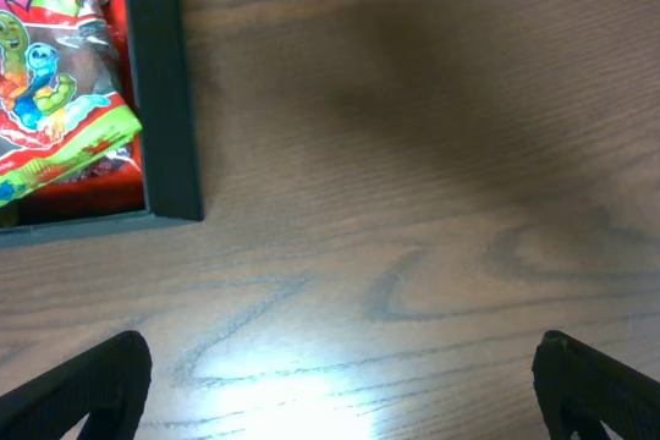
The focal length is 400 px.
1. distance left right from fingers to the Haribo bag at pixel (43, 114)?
Left 14.3 cm
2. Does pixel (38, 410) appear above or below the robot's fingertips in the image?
Below
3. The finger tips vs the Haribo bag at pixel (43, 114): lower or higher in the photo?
Lower
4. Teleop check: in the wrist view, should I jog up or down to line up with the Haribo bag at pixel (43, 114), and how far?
Up 3.8 cm
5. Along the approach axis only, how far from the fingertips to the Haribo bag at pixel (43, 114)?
~11.9 cm
